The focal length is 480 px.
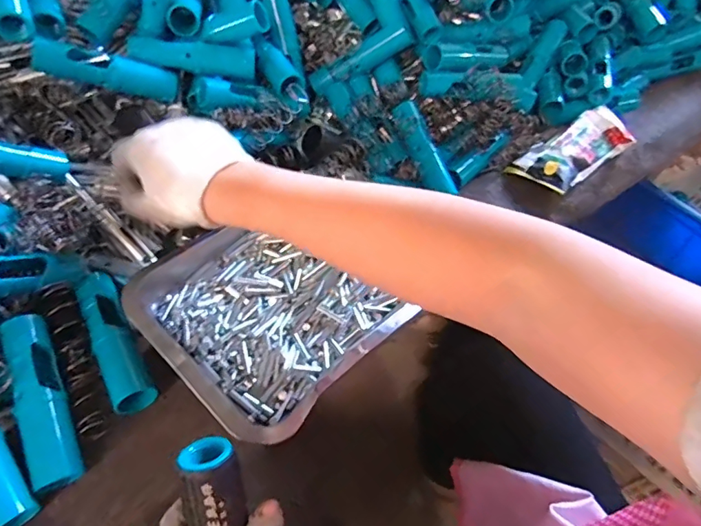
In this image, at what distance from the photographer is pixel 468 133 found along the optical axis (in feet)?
1.78

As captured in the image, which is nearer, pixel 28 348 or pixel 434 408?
pixel 28 348

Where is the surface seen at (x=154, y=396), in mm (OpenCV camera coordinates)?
(-141, 97, 343)

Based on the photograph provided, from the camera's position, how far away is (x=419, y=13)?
0.55m

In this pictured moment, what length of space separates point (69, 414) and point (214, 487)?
0.469 ft

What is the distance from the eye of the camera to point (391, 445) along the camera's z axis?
3.332 feet

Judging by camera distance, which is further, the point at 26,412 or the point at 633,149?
the point at 633,149

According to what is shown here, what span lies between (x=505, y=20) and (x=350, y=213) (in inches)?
17.28

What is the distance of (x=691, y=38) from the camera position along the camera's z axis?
28.15 inches

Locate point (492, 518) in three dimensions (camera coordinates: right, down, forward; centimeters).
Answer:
(14.8, 26.6, 49.4)

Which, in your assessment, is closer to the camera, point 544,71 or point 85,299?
point 85,299

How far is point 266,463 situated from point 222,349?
2.049 feet

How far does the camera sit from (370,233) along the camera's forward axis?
30.6cm

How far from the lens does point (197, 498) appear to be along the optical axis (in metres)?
0.26

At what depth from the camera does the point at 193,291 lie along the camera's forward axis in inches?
15.88

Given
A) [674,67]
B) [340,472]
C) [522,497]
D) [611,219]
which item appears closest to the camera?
[522,497]

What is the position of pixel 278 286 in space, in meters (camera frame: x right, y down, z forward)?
(-0.063, 0.020, 0.419)

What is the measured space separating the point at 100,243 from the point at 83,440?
0.589 ft

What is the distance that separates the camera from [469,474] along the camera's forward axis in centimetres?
53.6

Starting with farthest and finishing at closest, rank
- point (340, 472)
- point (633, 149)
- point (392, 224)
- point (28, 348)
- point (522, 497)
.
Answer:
point (340, 472)
point (633, 149)
point (522, 497)
point (28, 348)
point (392, 224)

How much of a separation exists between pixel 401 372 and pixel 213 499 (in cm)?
87.3

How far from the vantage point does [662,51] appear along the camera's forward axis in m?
0.70

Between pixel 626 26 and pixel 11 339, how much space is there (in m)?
0.83
